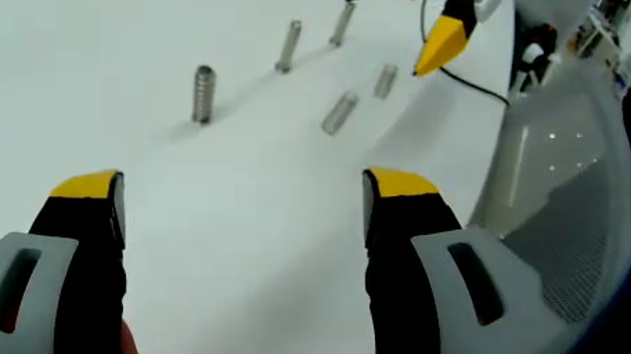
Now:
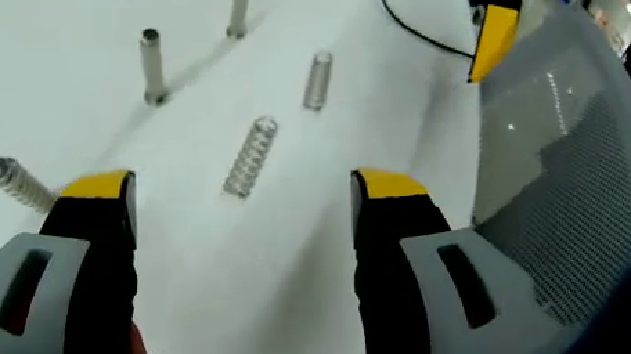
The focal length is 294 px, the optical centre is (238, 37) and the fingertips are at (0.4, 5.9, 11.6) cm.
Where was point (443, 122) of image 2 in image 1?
[461, 146]
